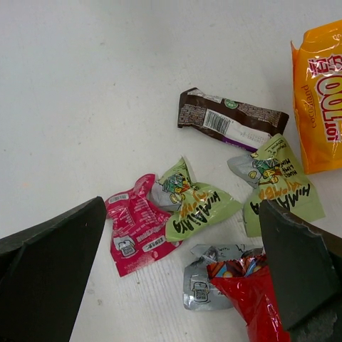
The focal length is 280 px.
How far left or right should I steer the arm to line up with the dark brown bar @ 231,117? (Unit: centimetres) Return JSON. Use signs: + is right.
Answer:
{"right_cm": 4.8}
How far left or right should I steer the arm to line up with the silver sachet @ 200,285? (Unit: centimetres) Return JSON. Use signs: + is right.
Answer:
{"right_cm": 1.4}
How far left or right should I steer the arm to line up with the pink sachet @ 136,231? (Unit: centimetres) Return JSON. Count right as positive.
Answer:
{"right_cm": -5.7}
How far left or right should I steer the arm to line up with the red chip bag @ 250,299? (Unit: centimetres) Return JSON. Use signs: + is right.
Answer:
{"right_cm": 5.3}
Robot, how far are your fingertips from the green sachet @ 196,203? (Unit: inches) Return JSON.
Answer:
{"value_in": 6.1}
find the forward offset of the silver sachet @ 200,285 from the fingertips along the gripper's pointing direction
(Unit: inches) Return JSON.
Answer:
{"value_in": 0.6}
